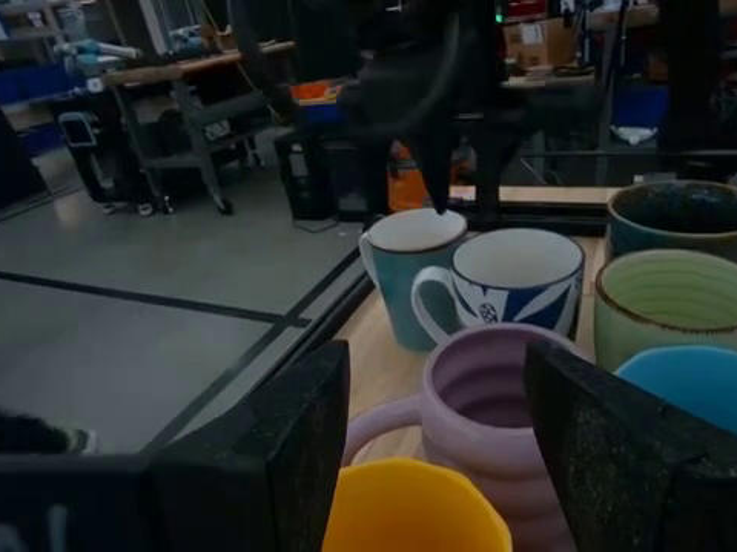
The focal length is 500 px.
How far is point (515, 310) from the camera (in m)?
0.283
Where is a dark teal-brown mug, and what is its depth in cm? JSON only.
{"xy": [707, 216], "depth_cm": 35.5}
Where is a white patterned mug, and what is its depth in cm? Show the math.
Pixel: (525, 252)
Edges: (411, 288), (580, 282)
Apparent span = √((580 − 411)² + (288 − 282)²) = 169 px
Actual span ≈ 10.9 cm
Distance from the camera = focal length × actual span / apparent span = 500 × 10.9 / 169 = 32.2 cm
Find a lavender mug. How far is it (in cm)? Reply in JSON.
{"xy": [464, 388], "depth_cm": 26.3}
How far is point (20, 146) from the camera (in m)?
3.796
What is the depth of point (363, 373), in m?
0.465
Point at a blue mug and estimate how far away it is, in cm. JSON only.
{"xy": [727, 385], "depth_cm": 22.8}
